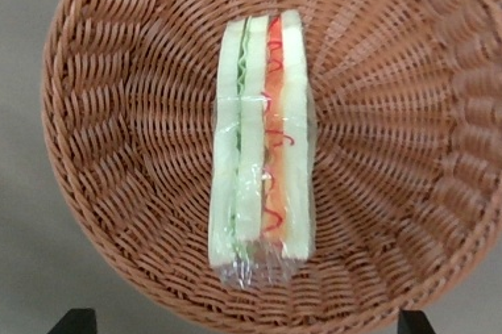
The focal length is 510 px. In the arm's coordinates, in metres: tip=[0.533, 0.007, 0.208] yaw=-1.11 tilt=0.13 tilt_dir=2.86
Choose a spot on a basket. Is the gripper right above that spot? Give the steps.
Basket: pixel (417, 95)
Going straight down, the gripper lands at: (277, 221)
Gap right in the picture ≈ 0.079 m
Gap up in the picture ≈ 0.045 m
Picture right, in the arm's axes = (cos(yaw), sin(yaw)) = (cos(-1.11), sin(-1.11)) = (0.445, -0.896)
Picture up, in the arm's axes = (-sin(yaw), cos(yaw)) = (0.896, 0.445)
Move = gap right × picture right + gap up × picture up = 0.079 × (0.445, -0.896) + 0.045 × (0.896, 0.445) = (0.075, -0.051) m
New position = tip + move = (0.533, 0.007) + (0.075, -0.051) = (0.608, -0.044) m
Distance to move = √(0.075² + (-0.051)²) = 0.091 m
Lined up (within 0.02 m)? 0.091 ≥ 0.02, so no
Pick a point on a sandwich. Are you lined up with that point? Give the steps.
Sandwich: pixel (262, 140)
Going straight down, the gripper lands at: (277, 221)
Gap right in the picture ≈ -0.009 m
Gap up in the picture ≈ 0.034 m
Picture right, in the arm's axes = (cos(yaw), sin(yaw)) = (cos(-1.11), sin(-1.11)) = (0.445, -0.896)
Picture up, in the arm's axes = (-sin(yaw), cos(yaw)) = (0.896, 0.445)
Move = gap right × picture right + gap up × picture up = -0.009 × (0.445, -0.896) + 0.034 × (0.896, 0.445) = (0.026, 0.023) m
New position = tip + move = (0.533, 0.007) + (0.026, 0.023) = (0.559, 0.030) m
Distance to move = √(0.026² + 0.023²) = 0.035 m
Lined up (within 0.02 m)? 0.035 ≥ 0.02, so no
